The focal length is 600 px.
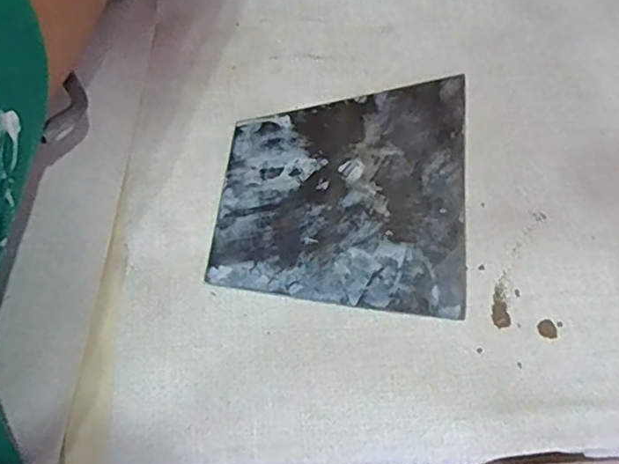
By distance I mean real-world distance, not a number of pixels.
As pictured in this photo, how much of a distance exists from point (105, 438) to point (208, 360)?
4.3cm

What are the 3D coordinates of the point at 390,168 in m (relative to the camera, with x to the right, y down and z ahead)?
(0.034, -0.027, 0.252)

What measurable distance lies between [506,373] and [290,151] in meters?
0.123

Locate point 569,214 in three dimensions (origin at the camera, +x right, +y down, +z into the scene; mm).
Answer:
(103, -7, 240)

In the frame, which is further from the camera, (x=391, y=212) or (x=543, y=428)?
(x=391, y=212)

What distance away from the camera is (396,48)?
11.20 inches

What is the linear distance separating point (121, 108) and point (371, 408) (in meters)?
0.165

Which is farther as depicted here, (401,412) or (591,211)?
(591,211)

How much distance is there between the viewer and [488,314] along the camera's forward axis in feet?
0.734

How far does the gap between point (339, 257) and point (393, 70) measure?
9.8 cm

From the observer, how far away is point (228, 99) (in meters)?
0.269

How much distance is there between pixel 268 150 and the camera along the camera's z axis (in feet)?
0.843

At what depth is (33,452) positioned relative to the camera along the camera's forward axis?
0.660ft

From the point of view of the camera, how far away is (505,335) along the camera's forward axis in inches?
8.63

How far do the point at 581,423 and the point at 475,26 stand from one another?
18.3 centimetres

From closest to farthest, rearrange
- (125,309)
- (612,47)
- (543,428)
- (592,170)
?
(543,428)
(125,309)
(592,170)
(612,47)

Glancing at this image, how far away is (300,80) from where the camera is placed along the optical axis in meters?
0.274

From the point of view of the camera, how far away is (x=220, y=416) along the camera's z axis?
20.4 cm

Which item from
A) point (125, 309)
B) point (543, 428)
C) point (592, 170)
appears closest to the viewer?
point (543, 428)

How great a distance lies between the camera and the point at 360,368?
21.2 cm

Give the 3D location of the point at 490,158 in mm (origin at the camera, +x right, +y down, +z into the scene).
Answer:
(76, -31, 254)

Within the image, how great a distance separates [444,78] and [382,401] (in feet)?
0.488

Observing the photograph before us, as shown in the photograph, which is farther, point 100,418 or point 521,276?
point 521,276
